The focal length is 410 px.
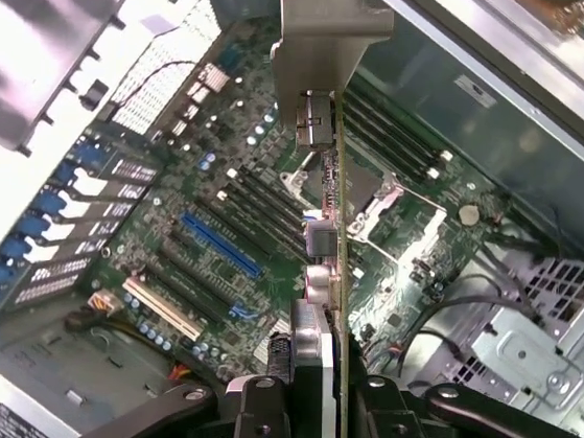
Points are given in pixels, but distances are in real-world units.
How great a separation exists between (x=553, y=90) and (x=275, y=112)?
27.6 cm

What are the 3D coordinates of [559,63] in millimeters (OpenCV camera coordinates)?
(266, -155, 406)

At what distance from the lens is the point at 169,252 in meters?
0.394

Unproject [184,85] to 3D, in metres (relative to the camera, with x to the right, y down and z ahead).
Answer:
(-0.093, -0.115, 0.357)

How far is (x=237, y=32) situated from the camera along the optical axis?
0.370 m

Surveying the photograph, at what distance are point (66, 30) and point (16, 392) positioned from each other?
33.6 centimetres

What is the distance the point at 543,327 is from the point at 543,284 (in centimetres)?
5.6

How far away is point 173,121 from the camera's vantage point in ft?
1.233

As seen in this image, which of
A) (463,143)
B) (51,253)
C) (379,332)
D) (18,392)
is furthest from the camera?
(379,332)

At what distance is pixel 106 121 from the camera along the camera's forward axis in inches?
10.46

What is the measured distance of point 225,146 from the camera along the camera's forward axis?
392mm

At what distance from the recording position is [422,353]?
15.86 inches

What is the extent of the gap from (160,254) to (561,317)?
35.2 centimetres

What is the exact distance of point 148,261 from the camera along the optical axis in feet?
1.293

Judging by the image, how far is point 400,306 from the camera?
0.392 metres

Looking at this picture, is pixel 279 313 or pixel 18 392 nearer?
pixel 18 392

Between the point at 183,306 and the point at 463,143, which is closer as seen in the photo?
the point at 463,143

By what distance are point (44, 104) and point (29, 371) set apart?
0.265m

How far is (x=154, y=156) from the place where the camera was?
0.361 metres

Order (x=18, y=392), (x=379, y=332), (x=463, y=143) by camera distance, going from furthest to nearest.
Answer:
(x=379, y=332) → (x=463, y=143) → (x=18, y=392)

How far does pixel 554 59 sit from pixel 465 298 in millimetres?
260

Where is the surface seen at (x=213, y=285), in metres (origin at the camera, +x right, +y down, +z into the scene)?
(-0.075, 0.064, 0.393)

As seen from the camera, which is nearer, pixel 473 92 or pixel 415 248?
pixel 473 92
